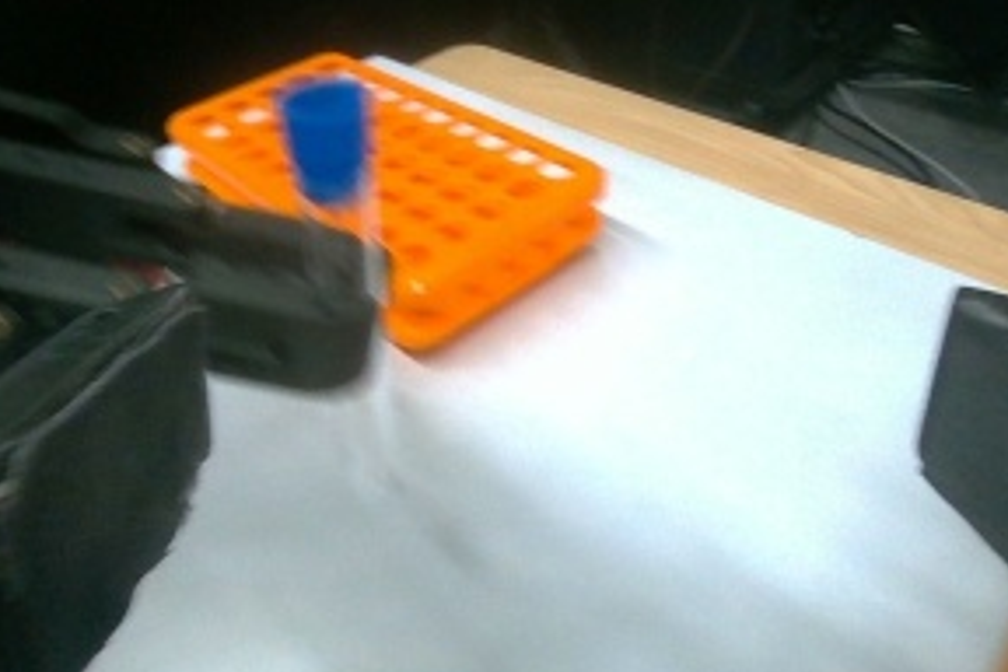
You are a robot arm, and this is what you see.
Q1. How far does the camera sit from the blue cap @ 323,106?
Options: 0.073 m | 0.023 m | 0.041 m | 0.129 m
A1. 0.129 m

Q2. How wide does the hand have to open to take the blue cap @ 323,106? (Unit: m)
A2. 0.013 m

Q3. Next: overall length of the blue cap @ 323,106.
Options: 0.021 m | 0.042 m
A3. 0.021 m

